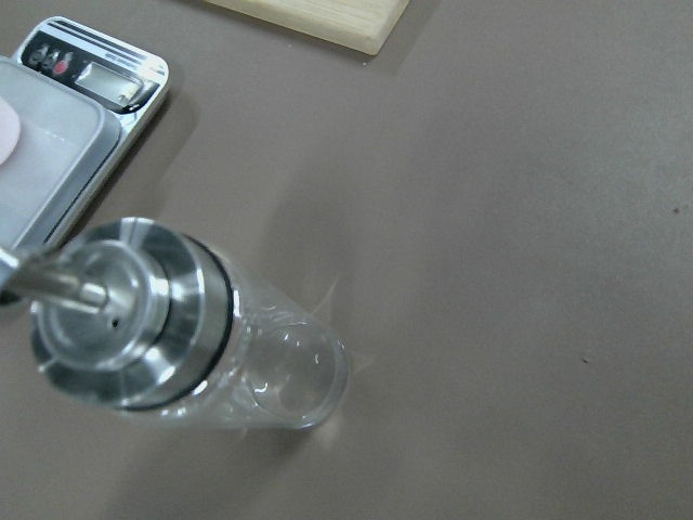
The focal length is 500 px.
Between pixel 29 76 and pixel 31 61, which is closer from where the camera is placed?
pixel 29 76

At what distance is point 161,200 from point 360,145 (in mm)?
141

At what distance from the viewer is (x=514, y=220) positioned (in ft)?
0.934

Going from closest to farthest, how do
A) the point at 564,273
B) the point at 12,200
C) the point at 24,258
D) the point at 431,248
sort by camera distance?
the point at 24,258 < the point at 564,273 < the point at 431,248 < the point at 12,200

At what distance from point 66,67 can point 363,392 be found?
326 millimetres

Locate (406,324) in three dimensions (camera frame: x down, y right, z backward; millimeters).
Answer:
(37, 33, -279)

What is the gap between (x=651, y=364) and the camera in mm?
246

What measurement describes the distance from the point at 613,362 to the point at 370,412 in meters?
0.126

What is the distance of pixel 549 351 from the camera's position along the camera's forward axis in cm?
25.9

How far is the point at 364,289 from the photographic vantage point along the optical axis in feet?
0.956

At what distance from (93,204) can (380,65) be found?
223 mm

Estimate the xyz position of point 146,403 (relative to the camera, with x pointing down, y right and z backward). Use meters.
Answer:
(0.037, -0.052, -0.129)

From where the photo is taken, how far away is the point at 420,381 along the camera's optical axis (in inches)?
10.55

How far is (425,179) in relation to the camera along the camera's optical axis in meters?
0.305

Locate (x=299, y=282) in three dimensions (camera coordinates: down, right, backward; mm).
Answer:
(14, -29, -302)

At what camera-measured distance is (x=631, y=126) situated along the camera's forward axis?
286mm

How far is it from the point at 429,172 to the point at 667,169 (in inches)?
5.11

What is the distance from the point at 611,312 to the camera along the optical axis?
25.8 cm

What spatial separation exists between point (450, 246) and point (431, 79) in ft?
0.380

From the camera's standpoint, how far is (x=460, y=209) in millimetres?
294

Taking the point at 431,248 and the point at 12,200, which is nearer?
the point at 431,248

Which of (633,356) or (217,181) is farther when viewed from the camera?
(217,181)

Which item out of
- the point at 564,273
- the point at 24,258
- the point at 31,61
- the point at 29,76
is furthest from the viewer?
the point at 31,61
